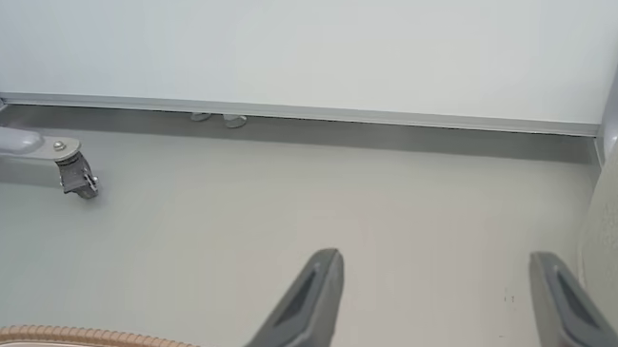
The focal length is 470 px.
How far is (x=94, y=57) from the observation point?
76.4 centimetres

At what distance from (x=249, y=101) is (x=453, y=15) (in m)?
0.318

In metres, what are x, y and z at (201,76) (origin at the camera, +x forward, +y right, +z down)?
(0.727, -0.145, -0.134)

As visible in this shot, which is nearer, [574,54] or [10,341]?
[10,341]

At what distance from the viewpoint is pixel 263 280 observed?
56.3 cm

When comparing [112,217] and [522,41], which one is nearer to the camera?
[522,41]

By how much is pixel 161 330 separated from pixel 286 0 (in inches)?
16.20

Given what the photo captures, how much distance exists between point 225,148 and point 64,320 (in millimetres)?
327

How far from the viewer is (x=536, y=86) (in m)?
0.571

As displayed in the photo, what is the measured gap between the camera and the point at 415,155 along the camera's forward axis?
0.697 m

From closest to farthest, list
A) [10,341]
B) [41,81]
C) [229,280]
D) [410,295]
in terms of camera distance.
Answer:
[10,341]
[410,295]
[229,280]
[41,81]

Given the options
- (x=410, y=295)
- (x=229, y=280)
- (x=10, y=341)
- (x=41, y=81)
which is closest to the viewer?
(x=10, y=341)

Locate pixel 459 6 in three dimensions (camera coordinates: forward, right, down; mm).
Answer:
(546, 176, -198)

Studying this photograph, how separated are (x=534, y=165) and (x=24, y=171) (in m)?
0.776

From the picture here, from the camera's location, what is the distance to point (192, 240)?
64.0 centimetres

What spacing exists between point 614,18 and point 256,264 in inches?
20.11

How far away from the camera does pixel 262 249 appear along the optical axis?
0.603m

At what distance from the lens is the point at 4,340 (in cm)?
37.9

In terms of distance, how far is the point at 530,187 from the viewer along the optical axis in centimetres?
59.9

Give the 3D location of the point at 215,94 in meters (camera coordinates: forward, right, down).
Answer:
(0.739, -0.129, -0.112)

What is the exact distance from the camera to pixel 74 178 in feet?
2.334

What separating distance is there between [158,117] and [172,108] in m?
0.121
